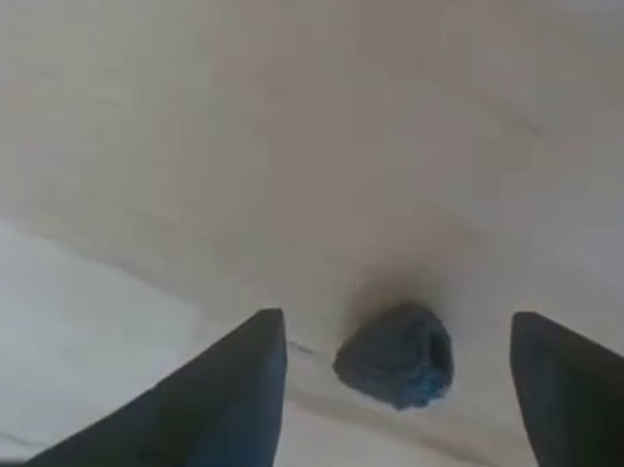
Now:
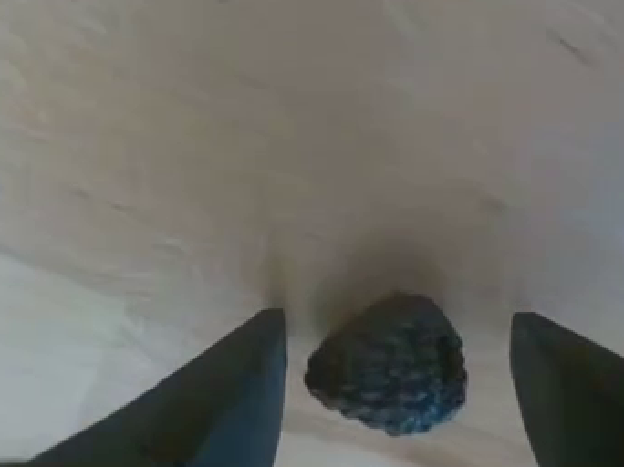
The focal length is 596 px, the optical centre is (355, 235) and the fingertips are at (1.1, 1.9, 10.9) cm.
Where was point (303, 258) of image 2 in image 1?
[328, 275]
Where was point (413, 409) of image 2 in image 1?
[416, 390]
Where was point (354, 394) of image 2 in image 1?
[369, 377]
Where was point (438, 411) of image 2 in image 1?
[437, 393]
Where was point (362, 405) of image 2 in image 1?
[375, 386]
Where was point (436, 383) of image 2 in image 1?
[434, 370]
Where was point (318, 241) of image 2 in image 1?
[338, 264]
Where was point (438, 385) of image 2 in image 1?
[436, 372]
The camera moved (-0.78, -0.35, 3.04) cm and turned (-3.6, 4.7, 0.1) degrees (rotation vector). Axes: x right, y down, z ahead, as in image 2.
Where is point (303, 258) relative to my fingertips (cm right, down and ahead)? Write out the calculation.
Same point in image 1: (328, 275)
Lens distortion: small
Corrected for the turn = (328, 275) rotated by (3.6, -4.7, -0.1) degrees = (279, 238)
Parallax in x = 279 - 303 = -24 px
Pixels from centre = 279 - 355 = -76 px
Depth = (focal length * move right - pixels from centre * move ahead) / parallax = (596 * (-0.78) - (-76) * 3.04) / (-24) = (-464.88 - (-231.04)) / (-24) = -233.84 / (-24) = 9.7 cm
Right of the camera = (x - centre x) * depth / focal length = (303 - 355) * 9.7 / 596 = -0.8 cm
Down from the camera = (y - centre y) * depth / focal length = (258 - 235) * 9.7 / 596 = 0.4 cm
Offset = (right, down, depth) - fingertips = (-0.8, 0.4, 9.7) - (1.1, 1.9, 10.9) = (-1.9, -1.5, -1.2) cm
Between the fingers? maybe
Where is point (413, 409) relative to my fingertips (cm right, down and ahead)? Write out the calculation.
Same point in image 1: (416, 390)
Lens distortion: small
Corrected for the turn = (416, 390) rotated by (3.6, -4.7, -0.1) degrees = (367, 350)
Parallax in y = 350 - 409 = -59 px
Pixels from centre = 350 - 235 = 115 px
Depth = (focal length * move down - pixels from centre * move ahead) / parallax = (596 * (-0.35) - 115 * 3.04) / (-59) = (-208.6 - 349.6) / (-59) = -558.2 / (-59) = 9.5 cm
Right of the camera = (x - centre x) * depth / focal length = (413 - 355) * 9.5 / 596 = 0.9 cm
Down from the camera = (y - centre y) * depth / focal length = (409 - 235) * 9.5 / 596 = 2.8 cm
Offset = (right, down, depth) - fingertips = (0.9, 2.8, 9.5) - (1.1, 1.9, 10.9) = (-0.2, 0.9, -1.4) cm
Between the fingers? yes
